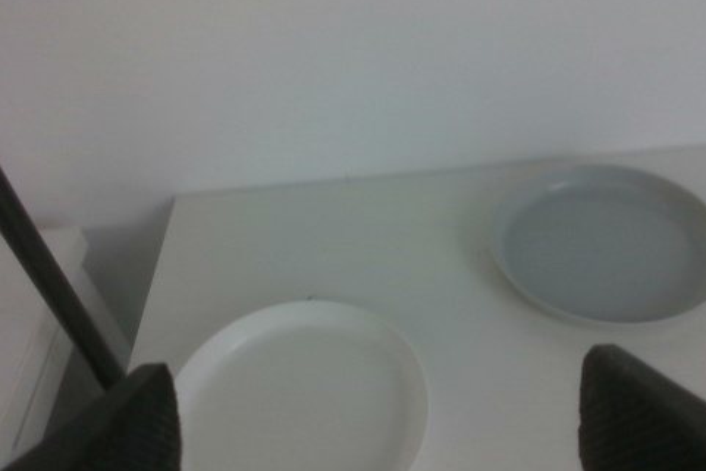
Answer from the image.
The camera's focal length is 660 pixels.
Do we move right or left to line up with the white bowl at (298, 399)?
Pretty sure it's left.
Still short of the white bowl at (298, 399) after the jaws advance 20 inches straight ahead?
No
